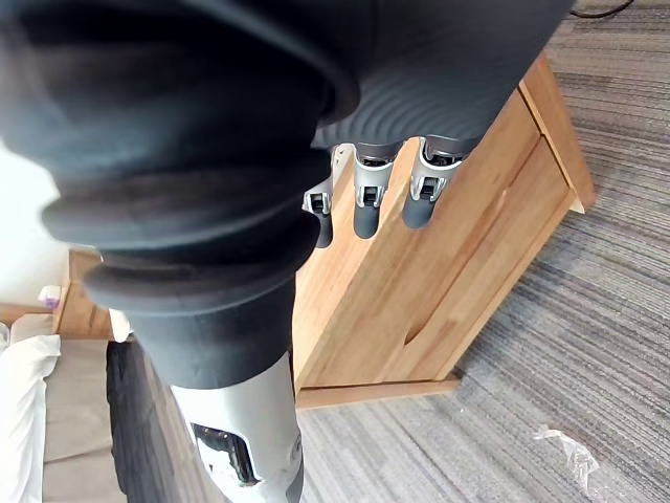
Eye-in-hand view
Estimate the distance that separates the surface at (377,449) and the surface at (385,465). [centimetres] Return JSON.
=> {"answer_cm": 3.4}
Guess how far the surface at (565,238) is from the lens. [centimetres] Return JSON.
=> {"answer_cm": 50.3}
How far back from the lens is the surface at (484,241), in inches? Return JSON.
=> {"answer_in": 15.2}
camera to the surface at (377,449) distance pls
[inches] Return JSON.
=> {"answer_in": 26.9}
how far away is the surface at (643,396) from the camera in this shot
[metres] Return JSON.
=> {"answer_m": 0.409}
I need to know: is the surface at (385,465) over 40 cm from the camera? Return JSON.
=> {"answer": true}
